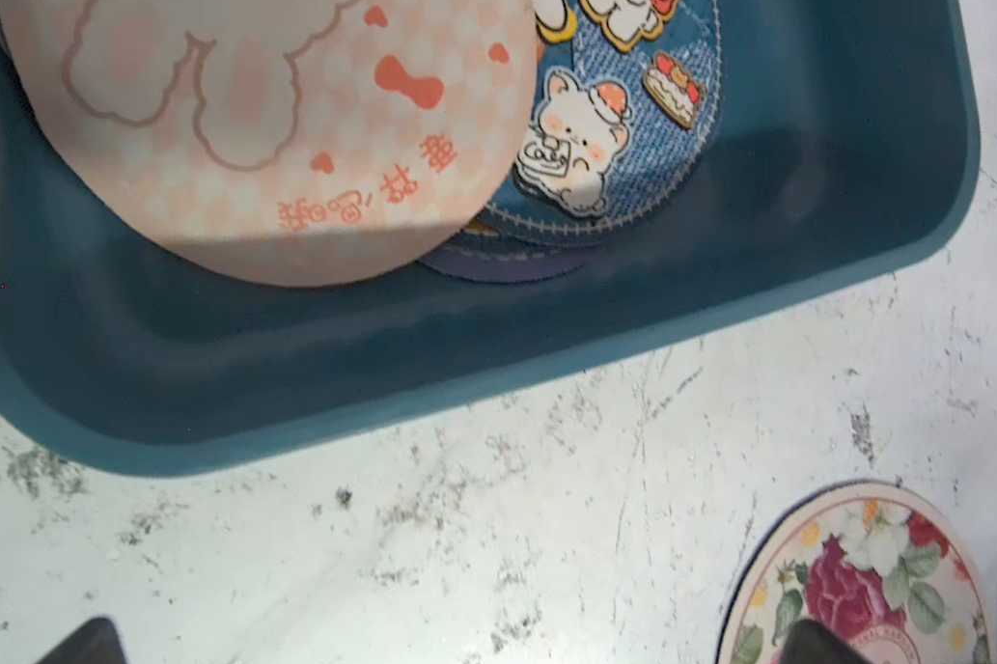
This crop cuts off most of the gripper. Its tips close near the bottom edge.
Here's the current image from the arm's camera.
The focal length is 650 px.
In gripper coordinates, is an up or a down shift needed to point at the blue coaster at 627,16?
Up

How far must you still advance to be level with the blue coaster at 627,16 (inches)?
9.2 in

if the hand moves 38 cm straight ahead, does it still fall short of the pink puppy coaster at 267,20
No

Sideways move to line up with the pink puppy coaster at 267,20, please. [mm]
Left 68 mm

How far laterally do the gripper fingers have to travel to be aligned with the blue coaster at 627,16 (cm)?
Right 6.9 cm

